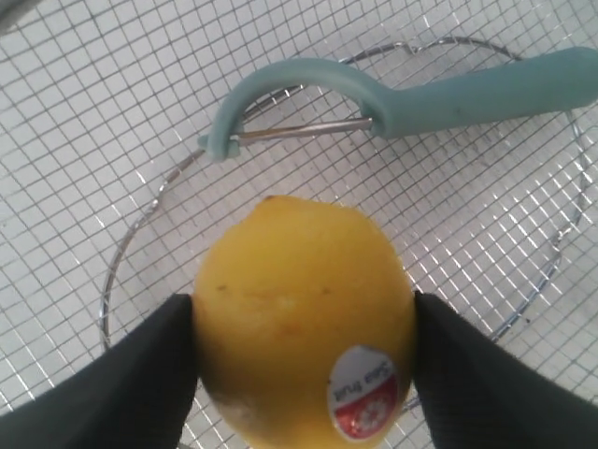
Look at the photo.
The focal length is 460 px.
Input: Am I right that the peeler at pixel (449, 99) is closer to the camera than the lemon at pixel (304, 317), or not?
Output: no
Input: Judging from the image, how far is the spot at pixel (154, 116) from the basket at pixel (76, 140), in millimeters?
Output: About 27 mm apart.
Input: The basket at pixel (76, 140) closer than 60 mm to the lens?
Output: no
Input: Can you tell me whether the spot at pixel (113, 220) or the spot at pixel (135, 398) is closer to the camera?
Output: The spot at pixel (135, 398) sits closer.
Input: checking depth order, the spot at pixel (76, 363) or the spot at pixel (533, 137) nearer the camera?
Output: That's the spot at pixel (76, 363).
